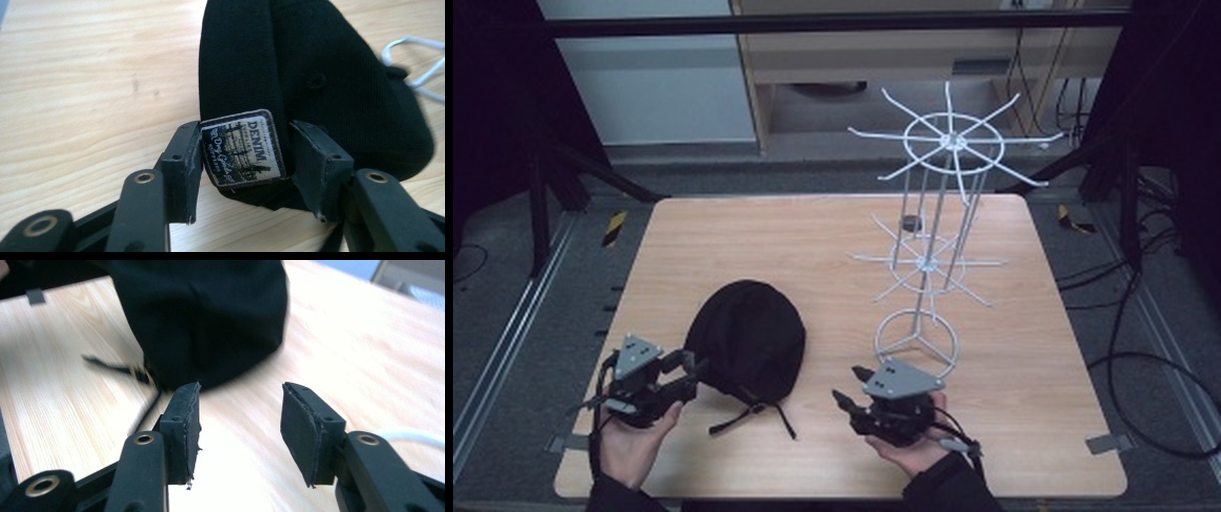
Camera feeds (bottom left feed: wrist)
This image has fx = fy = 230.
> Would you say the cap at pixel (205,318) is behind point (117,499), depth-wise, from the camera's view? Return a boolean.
true
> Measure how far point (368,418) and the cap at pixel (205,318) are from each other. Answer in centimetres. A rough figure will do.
19 cm
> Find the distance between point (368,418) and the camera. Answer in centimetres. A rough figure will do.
22 cm
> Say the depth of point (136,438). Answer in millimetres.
70 mm
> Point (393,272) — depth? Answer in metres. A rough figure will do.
1.16 m
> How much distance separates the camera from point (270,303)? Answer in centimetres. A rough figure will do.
22 cm
